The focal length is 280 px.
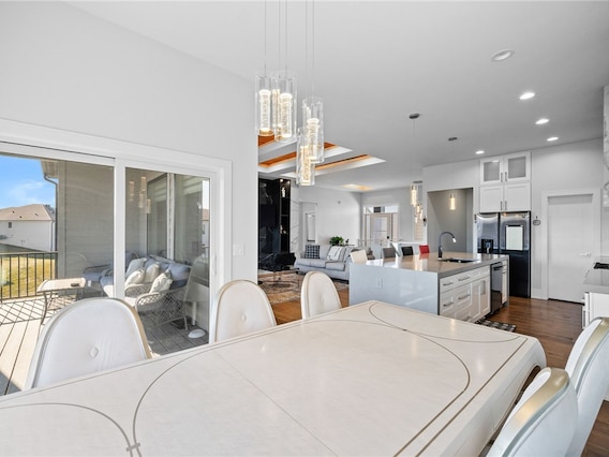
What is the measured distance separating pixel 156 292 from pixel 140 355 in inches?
50.9

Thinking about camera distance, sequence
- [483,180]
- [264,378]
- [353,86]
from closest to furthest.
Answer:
[264,378], [353,86], [483,180]

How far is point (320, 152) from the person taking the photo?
5.98 feet

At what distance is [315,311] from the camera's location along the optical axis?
202 cm

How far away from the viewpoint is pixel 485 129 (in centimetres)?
439

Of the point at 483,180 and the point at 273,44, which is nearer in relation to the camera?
the point at 273,44

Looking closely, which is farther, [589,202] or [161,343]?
[589,202]

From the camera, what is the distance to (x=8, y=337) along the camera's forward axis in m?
1.77

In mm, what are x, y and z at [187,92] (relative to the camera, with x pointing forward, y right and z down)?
(2464, -1041, -1197)

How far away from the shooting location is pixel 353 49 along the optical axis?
7.95ft

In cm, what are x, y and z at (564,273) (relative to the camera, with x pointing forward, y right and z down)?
(527, 459, 79)

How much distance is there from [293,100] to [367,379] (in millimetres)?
1387

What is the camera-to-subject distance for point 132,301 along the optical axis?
2.31 metres

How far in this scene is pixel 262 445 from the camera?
70cm

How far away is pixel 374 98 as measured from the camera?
132 inches

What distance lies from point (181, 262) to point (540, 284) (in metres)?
6.20

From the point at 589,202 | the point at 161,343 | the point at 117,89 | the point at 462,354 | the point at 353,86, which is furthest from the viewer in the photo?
the point at 589,202

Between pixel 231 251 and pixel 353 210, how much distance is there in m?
9.02

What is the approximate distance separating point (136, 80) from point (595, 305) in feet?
12.8

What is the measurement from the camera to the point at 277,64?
262 centimetres

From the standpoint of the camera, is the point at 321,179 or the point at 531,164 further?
the point at 321,179

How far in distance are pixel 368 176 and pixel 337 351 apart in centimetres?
738

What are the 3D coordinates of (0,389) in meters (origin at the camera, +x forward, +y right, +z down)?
(1.73, -1.94, 1.03)
